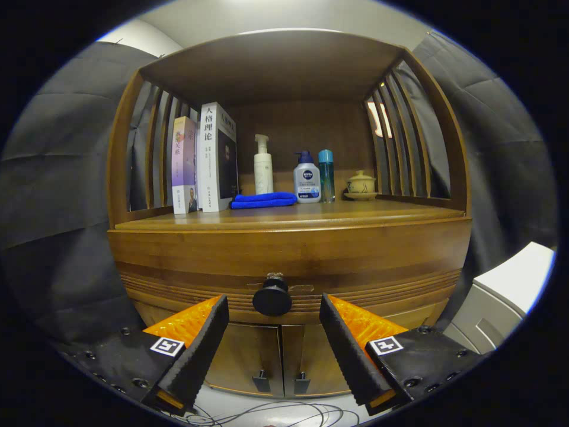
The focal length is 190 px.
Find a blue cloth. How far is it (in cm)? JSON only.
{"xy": [274, 199], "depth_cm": 39.5}
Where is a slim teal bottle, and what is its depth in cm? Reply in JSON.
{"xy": [326, 155], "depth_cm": 42.4}
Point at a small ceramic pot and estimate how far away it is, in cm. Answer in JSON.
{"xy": [360, 184], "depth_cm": 43.0}
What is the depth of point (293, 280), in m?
0.212
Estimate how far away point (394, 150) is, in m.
0.369
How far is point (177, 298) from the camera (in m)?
0.230
